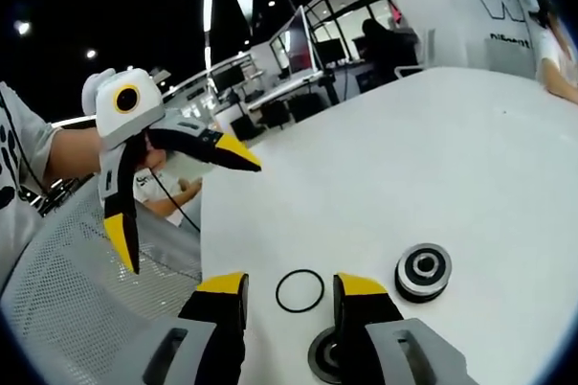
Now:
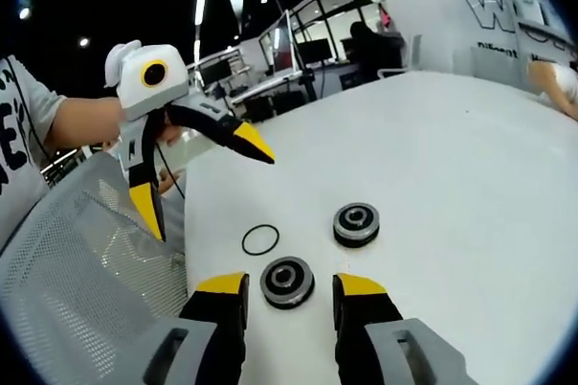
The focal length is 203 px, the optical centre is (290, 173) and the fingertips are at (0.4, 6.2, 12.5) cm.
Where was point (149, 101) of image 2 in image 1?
[126, 127]
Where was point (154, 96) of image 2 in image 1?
[130, 122]
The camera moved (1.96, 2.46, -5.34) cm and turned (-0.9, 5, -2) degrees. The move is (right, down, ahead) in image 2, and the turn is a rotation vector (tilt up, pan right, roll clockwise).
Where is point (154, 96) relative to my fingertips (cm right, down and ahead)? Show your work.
In image 1: (130, 122)
Lens distortion: too large to triangulate
Estimated depth ≈ 15.2 cm
Right of the camera ≈ -13.1 cm
Down from the camera ≈ -7.4 cm
From the fingertips = (right, down, depth) - fingertips = (-13.1, -7.4, 15.2) - (0.4, 6.2, 12.5) = (-13.5, -13.6, 2.7) cm
Is that point where the fingertips would close? no
